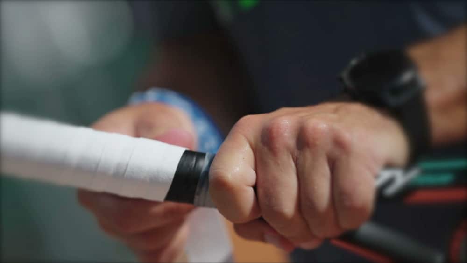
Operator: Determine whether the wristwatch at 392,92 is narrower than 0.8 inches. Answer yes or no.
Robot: no
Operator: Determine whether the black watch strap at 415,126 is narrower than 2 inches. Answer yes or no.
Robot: yes
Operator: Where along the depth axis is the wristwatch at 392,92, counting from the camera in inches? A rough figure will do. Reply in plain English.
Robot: It's roughly 20 inches from the lens.
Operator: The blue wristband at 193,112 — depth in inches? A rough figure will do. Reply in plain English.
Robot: About 21 inches from the camera.
